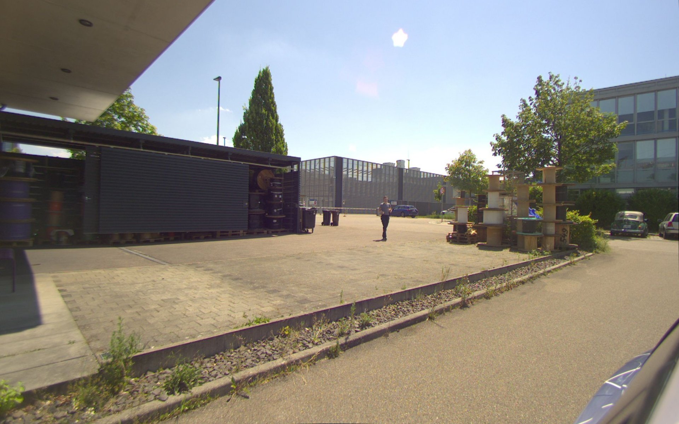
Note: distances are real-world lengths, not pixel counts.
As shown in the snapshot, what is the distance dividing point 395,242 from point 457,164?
2357 centimetres

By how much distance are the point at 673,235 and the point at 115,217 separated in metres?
27.1

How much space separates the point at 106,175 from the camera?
453 inches

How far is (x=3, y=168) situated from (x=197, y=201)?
5.55 m

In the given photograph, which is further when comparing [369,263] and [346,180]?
[346,180]

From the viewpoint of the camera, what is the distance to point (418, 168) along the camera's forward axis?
3146 inches

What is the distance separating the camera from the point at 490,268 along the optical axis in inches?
296

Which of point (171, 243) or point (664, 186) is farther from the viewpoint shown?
point (664, 186)

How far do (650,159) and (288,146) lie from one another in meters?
27.8

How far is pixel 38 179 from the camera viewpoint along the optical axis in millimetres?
13207

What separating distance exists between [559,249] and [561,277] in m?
4.21

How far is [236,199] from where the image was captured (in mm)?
14631

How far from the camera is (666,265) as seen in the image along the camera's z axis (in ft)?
31.9

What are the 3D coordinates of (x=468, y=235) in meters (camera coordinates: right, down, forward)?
(5.30, 1.05, 13.99)

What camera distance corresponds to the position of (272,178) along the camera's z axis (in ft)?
54.4

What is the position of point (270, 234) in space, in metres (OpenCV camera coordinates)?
(-2.91, 1.14, 15.91)

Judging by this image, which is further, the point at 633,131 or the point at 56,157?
the point at 633,131

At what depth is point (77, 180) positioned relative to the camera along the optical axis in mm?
13482

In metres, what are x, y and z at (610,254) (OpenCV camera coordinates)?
(9.24, 1.51, 11.76)

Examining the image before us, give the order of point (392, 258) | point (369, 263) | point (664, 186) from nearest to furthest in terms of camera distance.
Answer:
point (369, 263) < point (392, 258) < point (664, 186)

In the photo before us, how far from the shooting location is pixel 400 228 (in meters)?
20.8

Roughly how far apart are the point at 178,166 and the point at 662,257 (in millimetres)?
16767

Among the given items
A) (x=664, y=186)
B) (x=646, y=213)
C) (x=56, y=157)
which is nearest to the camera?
(x=56, y=157)
